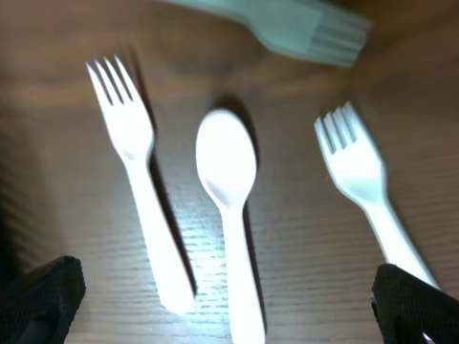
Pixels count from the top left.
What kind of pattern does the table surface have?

The table has a brown wood-grain pattern with darker and lighter streaks.

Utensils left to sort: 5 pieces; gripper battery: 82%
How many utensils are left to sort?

There are 5 pieces left to sort.

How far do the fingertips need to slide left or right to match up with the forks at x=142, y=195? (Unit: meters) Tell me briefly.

Approximately 0.052 m left.

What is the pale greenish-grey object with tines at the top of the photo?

It is a fork.

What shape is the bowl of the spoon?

An elongated oval.

